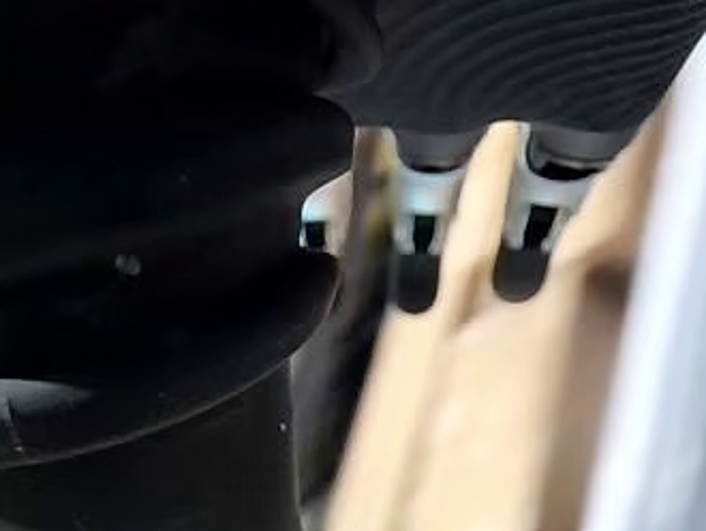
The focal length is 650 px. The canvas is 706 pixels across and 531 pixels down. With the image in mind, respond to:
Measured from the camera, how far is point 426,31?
87 millimetres

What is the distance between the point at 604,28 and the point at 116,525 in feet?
0.28

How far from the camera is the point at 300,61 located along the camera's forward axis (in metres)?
0.07

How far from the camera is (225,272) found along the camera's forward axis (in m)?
0.07

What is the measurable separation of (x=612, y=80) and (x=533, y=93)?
1.1 centimetres

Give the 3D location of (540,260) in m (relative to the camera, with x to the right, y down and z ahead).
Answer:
(0.049, -0.001, 0.175)

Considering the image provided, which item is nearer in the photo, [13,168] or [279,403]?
[13,168]

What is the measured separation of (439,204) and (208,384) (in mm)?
110

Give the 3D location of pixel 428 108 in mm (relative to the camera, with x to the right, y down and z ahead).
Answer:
(11, -23, 105)

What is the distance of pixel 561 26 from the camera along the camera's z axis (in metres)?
0.09

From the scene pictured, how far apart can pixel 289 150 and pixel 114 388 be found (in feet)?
0.09

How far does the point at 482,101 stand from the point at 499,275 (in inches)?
3.56

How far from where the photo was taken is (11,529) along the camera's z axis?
0.214 ft

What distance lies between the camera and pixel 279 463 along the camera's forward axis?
3.14 inches

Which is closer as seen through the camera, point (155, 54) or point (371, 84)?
point (155, 54)

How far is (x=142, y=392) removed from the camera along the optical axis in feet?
0.20

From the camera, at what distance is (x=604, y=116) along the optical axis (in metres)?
0.11

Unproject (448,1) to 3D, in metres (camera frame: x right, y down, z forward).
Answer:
(0.011, -0.030, 0.082)

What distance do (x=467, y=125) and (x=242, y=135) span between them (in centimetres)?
5.6

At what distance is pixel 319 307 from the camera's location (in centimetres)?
7.6
